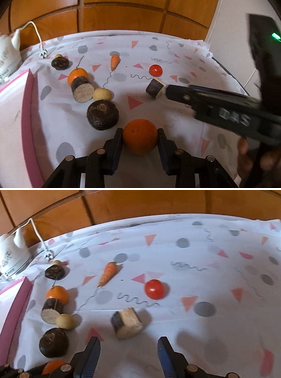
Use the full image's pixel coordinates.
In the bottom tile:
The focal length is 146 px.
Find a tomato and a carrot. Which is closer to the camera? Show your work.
Tomato: at (154, 289), depth ≈ 20.2 cm
Carrot: at (109, 273), depth ≈ 26.5 cm
Compare the depths: 20.2 < 26.5
Answer: tomato
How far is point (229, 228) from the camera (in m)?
0.306
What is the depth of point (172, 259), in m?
0.270
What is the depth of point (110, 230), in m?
0.424
